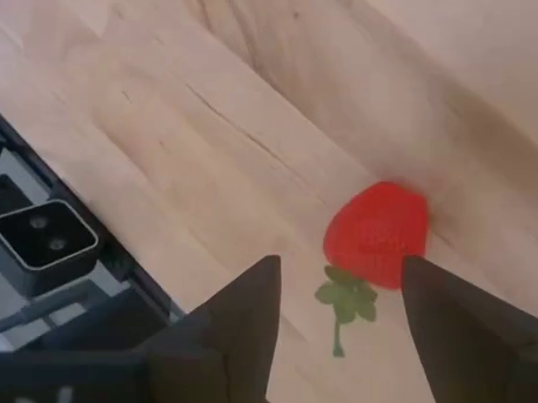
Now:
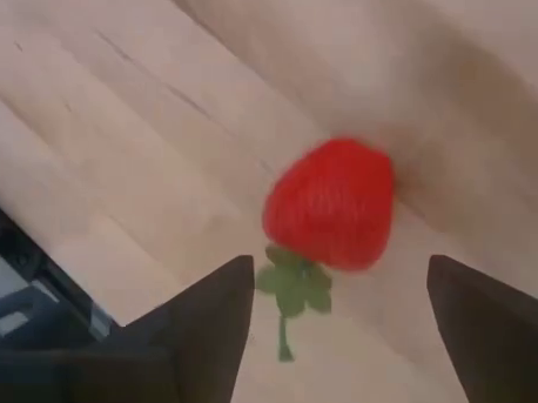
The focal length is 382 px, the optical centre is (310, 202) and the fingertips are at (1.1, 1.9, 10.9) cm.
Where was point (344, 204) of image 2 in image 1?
[389, 236]
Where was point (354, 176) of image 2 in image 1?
[397, 214]
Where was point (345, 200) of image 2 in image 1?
[390, 232]
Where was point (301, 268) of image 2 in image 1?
[353, 284]
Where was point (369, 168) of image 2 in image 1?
[409, 207]
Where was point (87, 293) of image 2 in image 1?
[166, 293]
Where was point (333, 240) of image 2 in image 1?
[379, 264]
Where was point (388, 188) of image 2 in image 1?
[423, 222]
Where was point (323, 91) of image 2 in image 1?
[372, 142]
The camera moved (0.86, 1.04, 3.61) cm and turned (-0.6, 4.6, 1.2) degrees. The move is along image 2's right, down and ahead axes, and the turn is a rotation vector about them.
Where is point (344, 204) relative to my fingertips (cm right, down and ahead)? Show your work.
Match in image 1: (389, 236)
Lens distortion: small
Corrected for the turn = (389, 236) rotated by (0.6, -4.6, -1.2) degrees = (358, 230)
Disparity in y = 230 − 204 = 26 px
Pixels from centre = 230 − 202 = 28 px
Depth = (focal length × move down − pixels from centre × move ahead) / disparity = (382 × 1.04 − 28 × 3.61) / 26 = (397.28 − 101.08) / 26 = 296.2 / 26 = 11.4 cm
Right of the camera = (x − centre x) × depth / focal length = (344 − 310) × 11.4 / 382 = 1.0 cm
Down from the camera = (y − centre y) × depth / focal length = (204 − 202) × 11.4 / 382 = 0.1 cm
From the fingertips = (right, down, depth) − fingertips = (1.0, 0.1, 11.4) − (1.1, 1.9, 10.9) = (-0.1, -1.8, 0.5) cm
If I closed now, would that point be between the fingertips? maybe
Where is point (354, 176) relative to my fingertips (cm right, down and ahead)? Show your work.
Match in image 1: (397, 214)
Lens distortion: small
Corrected for the turn = (397, 214) rotated by (0.6, -4.6, -1.2) degrees = (365, 208)
Disparity in y = 208 − 176 = 32 px
Pixels from centre = 208 − 202 = 6 px
Depth = (focal length × move down − pixels from centre × move ahead) / disparity = (382 × 1.04 − 6 × 3.61) / 32 = (397.28 − 21.66) / 32 = 375.62 / 32 = 11.7 cm
Right of the camera = (x − centre x) × depth / focal length = (354 − 310) × 11.7 / 382 = 1.3 cm
Down from the camera = (y − centre y) × depth / focal length = (176 − 202) × 11.7 / 382 = -0.8 cm
From the fingertips = (right, down, depth) − fingertips = (1.3, -0.8, 11.7) − (1.1, 1.9, 10.9) = (0.2, -2.7, 0.8) cm
If I closed now, would that point be between the fingertips? no
